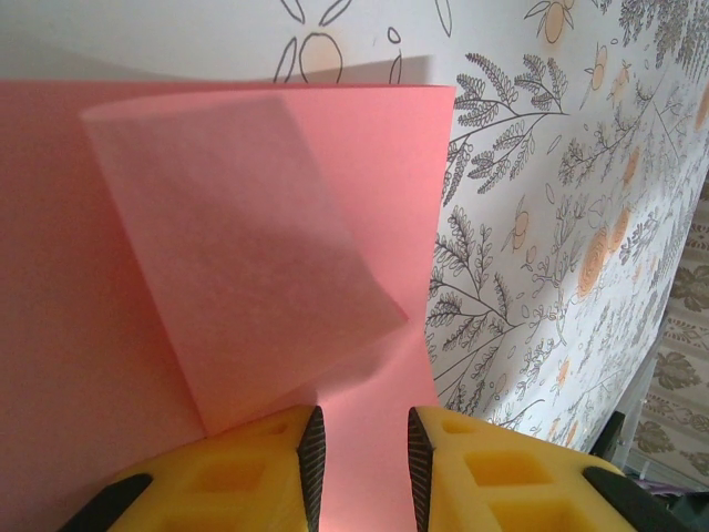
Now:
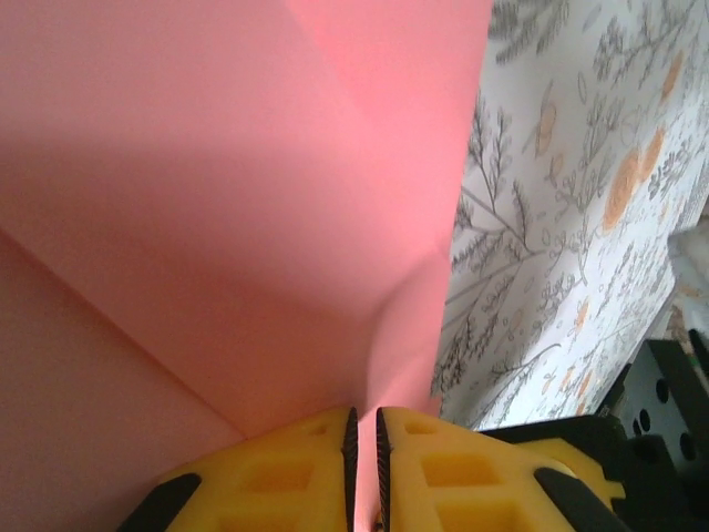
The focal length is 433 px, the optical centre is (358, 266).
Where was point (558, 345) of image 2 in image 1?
[542, 400]
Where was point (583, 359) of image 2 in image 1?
[568, 411]
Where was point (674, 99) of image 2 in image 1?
[635, 182]
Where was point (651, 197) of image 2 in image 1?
[623, 263]
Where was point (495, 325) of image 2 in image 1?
[483, 388]
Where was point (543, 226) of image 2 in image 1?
[522, 303]
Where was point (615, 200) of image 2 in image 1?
[587, 271]
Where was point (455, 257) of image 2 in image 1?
[448, 339]
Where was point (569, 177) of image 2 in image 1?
[543, 261]
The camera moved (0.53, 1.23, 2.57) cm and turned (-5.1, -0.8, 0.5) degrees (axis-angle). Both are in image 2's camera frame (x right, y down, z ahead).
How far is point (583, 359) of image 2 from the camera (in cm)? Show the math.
In image 1: (568, 411)
Lens distortion: small
Without the rotation = (568, 411) rotated by (5.1, 0.8, -0.5) degrees = (571, 368)
Disparity in x = 571 - 583 = -12 px
Pixels from centre = 571 - 358 = 213 px
Depth = (focal length · move right - pixels from centre · move ahead) / disparity = (433 · 0.53 - 213 · 2.57) / (-12) = (229.49 - 547.41) / (-12) = -317.92 / (-12) = 26.5 cm
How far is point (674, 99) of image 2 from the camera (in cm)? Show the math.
In image 1: (635, 182)
Lens distortion: small
Without the rotation = (635, 182) rotated by (5.1, 0.8, -0.5) degrees = (649, 138)
Disparity in y = 138 - 99 = 39 px
Pixels from centre = 138 - 266 = -128 px
Depth = (focal length · move down - pixels from centre · move ahead) / disparity = (433 · 1.23 - (-128) · 2.57) / 39 = (532.59 - (-328.96)) / 39 = 861.55 / 39 = 22.1 cm
